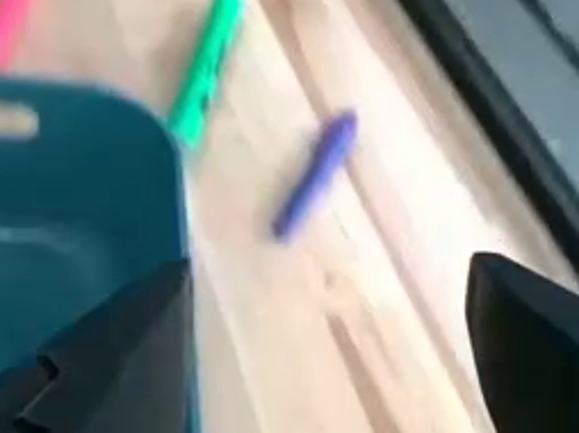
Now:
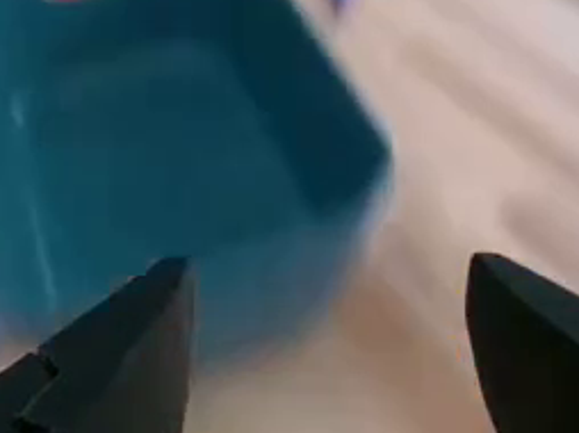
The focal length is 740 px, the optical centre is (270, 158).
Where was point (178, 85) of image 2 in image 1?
[44, 280]
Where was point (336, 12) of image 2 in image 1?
[278, 234]
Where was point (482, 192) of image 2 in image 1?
out of view
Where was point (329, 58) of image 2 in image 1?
out of view
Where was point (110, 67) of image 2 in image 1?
out of view
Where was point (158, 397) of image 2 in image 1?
on the gripper
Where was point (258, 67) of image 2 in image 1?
hidden
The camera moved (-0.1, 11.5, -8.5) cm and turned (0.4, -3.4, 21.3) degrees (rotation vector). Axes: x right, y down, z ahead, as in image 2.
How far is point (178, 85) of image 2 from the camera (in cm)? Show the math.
Match in image 1: (44, 280)
Lens distortion: small
Without the rotation = (44, 280) rotated by (-0.4, 3.4, -21.3) degrees = (149, 348)
Shift in y = 348 - 85 = 263 px
Pixels from centre = 348 - 158 = 190 px
Depth = (focal length * move down - pixels from centre * move ahead) / shift = (740 * 11.5 - 190 * (-8.5)) / 263 = (8510 - (-1615)) / 263 = 10125 / 263 = 38.5 cm
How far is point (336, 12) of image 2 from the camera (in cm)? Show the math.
Match in image 1: (278, 234)
Lens distortion: small
Without the rotation = (278, 234) rotated by (-0.4, 3.4, -21.3) degrees = (349, 223)
Shift in y = 223 - 12 = 211 px
Pixels from centre = 223 - 158 = 65 px
Depth = (focal length * move down - pixels from centre * move ahead) / shift = (740 * 11.5 - 65 * (-8.5)) / 211 = (8510 - (-552.5)) / 211 = 9062.5 / 211 = 43.0 cm
